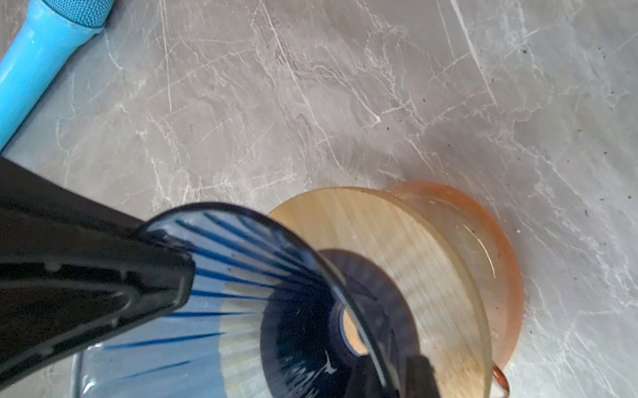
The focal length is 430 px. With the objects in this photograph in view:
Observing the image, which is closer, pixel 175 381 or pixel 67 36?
pixel 175 381

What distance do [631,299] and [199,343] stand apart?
184 millimetres

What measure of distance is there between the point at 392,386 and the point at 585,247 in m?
0.159

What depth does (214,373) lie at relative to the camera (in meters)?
0.152

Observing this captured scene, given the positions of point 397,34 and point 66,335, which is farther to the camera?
point 397,34

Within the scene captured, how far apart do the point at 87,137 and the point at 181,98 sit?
0.327 feet

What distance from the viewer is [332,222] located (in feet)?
0.492

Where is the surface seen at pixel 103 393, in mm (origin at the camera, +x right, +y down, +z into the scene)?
(-56, 48, 138)

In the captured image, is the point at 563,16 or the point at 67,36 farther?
the point at 67,36

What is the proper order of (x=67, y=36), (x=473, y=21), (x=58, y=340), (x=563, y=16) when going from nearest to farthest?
(x=58, y=340) → (x=563, y=16) → (x=473, y=21) → (x=67, y=36)

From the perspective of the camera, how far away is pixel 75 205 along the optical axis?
11.6cm

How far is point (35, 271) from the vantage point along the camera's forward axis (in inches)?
4.14

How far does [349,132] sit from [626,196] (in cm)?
15.5

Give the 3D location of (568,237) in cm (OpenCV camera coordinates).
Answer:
(12.4, 1.9, 19.8)

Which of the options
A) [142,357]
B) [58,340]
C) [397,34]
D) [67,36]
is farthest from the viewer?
[67,36]

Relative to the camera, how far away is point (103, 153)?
1.230 ft

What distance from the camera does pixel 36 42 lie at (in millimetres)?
365

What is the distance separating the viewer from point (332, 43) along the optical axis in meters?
0.270

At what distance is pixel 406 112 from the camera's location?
24.3 cm

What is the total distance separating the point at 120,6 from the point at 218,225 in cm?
32.9

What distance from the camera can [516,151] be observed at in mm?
210

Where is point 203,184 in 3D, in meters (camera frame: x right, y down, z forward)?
(-0.077, -0.012, 0.320)

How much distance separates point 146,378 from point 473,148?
0.171 m
